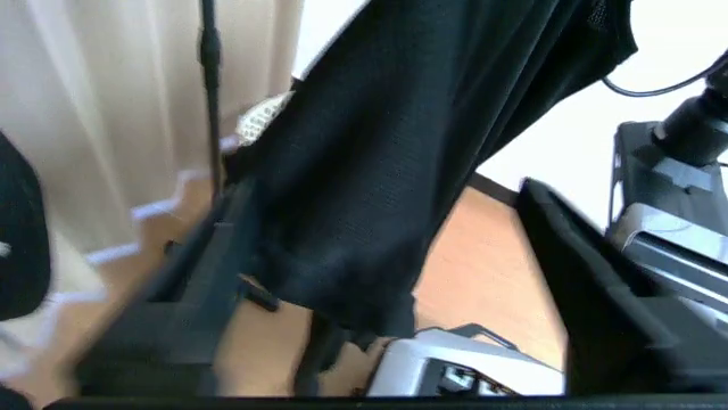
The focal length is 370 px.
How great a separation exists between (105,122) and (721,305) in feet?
3.44

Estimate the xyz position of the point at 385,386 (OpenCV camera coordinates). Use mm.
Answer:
(57, 428, 853)

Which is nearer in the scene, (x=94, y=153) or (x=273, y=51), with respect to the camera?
(x=94, y=153)

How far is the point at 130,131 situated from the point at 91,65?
0.22 metres

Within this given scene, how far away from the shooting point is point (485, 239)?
157.5 centimetres

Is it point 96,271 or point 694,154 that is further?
point 96,271

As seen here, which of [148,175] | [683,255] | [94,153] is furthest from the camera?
[148,175]

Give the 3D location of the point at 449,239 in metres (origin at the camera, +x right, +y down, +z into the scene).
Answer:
(0.370, 0.149, 1.527)

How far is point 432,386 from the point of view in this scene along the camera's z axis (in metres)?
0.88

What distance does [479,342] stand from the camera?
3.313ft

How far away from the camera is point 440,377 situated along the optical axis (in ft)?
3.01

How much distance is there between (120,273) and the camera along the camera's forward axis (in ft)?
3.44

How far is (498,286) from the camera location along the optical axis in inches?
56.63

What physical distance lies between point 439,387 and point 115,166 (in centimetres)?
93.9

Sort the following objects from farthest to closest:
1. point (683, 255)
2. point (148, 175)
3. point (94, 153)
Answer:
point (148, 175)
point (94, 153)
point (683, 255)

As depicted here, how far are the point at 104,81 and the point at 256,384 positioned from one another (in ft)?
2.66

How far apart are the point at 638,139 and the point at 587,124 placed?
0.92 m

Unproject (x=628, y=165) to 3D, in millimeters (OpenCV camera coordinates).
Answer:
(394, -56, 535)

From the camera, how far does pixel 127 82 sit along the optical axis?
2.502ft

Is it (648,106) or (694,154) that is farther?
(648,106)

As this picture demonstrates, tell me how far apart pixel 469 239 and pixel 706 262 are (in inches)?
44.08

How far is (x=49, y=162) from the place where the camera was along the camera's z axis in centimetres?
68.9

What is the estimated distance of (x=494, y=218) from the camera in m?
1.67
